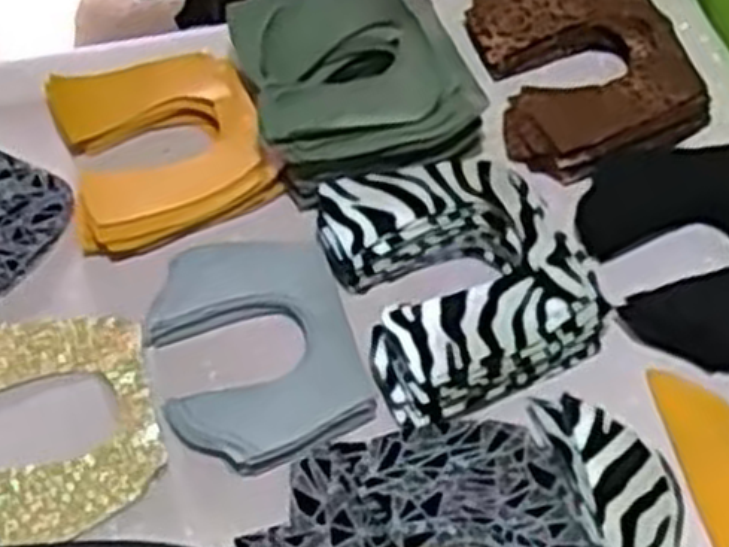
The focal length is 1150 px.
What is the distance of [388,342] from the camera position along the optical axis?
0.66m

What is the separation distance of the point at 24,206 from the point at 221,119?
0.483 ft

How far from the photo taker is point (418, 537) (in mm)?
599

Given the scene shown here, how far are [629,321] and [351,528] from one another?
217mm

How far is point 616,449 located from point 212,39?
41.2 centimetres

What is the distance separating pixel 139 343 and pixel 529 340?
230mm

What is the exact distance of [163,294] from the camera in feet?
2.31

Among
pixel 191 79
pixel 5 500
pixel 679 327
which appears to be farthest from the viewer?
pixel 191 79

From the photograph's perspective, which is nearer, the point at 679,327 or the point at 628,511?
the point at 628,511

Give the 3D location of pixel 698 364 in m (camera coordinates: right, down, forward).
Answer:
(0.194, 0.053, 0.698)

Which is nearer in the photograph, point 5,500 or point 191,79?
point 5,500

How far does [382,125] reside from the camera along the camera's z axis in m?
0.74

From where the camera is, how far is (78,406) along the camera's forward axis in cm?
66.7

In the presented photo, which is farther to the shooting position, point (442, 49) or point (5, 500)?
point (442, 49)

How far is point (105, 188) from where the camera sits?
2.464ft

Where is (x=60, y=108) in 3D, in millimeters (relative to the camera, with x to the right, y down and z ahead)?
(-213, -116, 787)

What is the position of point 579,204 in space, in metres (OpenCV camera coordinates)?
(0.137, -0.045, 0.759)

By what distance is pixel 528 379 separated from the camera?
0.68 metres

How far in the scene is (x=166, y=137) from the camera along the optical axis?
31.95 inches

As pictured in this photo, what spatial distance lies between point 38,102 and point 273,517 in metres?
0.37

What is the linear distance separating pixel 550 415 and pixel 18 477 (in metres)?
0.30

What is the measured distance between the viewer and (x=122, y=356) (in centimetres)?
68.4

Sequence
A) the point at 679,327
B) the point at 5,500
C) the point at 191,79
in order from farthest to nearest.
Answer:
the point at 191,79 → the point at 679,327 → the point at 5,500
